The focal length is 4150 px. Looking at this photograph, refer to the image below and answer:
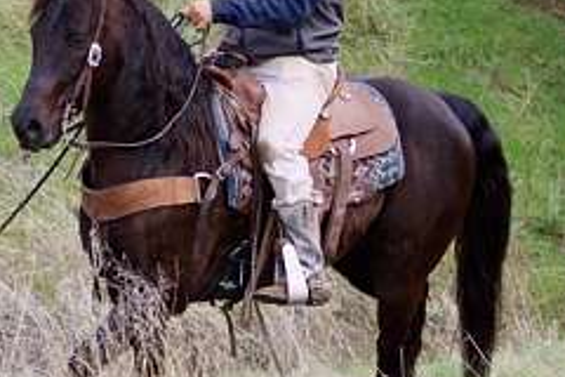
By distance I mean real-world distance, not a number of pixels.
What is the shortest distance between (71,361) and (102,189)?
36.8 inches

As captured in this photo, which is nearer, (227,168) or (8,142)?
(227,168)

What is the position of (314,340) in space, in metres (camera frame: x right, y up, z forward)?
(0.18, -0.87, 23.79)

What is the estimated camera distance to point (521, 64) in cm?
3132

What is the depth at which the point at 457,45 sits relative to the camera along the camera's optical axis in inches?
1230

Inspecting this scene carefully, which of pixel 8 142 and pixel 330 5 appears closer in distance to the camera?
pixel 330 5

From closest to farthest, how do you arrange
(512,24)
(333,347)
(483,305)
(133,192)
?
(133,192) → (483,305) → (333,347) → (512,24)

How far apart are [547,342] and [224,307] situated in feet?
19.6

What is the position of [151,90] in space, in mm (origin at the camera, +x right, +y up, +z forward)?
(-498, 372, 15818)

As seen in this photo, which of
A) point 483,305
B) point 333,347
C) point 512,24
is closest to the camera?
point 483,305

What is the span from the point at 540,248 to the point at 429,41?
11.9ft

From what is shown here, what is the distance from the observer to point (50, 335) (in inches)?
809

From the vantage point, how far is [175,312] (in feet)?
52.3

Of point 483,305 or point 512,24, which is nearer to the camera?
point 483,305

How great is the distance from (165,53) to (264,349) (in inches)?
284

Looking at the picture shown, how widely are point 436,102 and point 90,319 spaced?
392 cm

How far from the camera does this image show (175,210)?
15.9 meters

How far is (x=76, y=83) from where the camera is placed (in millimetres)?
15155

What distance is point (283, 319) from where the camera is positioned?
2330 cm

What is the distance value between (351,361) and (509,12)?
9566 millimetres

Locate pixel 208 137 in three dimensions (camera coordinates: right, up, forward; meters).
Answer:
(-0.29, 0.20, 16.27)

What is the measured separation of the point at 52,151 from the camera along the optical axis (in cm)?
2704

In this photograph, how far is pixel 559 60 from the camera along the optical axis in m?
31.7
